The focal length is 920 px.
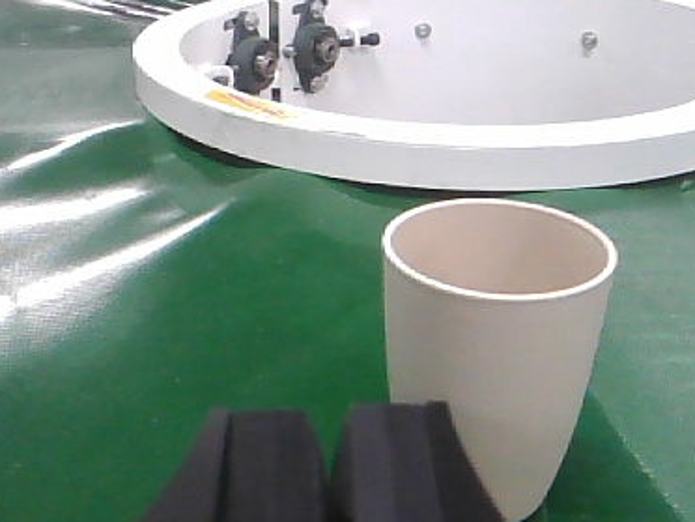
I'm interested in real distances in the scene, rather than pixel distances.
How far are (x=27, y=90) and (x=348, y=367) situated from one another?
1.666 feet

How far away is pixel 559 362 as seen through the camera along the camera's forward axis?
0.979ft

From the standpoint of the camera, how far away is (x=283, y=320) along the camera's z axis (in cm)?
46.1

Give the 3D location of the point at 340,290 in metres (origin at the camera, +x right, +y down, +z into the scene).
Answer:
(-0.003, 0.016, 0.487)

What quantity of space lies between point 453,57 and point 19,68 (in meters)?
0.518

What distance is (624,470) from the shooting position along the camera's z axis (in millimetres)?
365

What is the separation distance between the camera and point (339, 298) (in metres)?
0.481

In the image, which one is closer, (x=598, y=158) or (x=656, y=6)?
(x=598, y=158)

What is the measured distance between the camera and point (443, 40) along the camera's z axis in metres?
1.126

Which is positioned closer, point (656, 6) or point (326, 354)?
point (326, 354)

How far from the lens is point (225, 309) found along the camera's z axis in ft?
1.540

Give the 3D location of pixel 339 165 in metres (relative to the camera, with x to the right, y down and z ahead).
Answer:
(-0.005, -0.063, 0.609)

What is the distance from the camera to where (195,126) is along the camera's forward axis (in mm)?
664

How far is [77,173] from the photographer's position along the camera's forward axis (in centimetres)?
63.0

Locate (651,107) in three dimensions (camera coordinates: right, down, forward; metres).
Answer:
(0.336, -0.170, 1.032)

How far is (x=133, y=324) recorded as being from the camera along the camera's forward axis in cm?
45.4

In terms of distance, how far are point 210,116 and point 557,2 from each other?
589 mm

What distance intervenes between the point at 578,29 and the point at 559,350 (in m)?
0.867

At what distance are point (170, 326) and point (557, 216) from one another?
0.206 metres

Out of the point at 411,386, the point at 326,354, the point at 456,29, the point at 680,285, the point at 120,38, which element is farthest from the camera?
the point at 456,29

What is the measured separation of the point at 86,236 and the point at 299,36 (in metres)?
0.548

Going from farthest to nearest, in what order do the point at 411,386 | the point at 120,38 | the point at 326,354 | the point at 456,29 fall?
the point at 456,29, the point at 120,38, the point at 326,354, the point at 411,386

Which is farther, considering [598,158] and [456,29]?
[456,29]
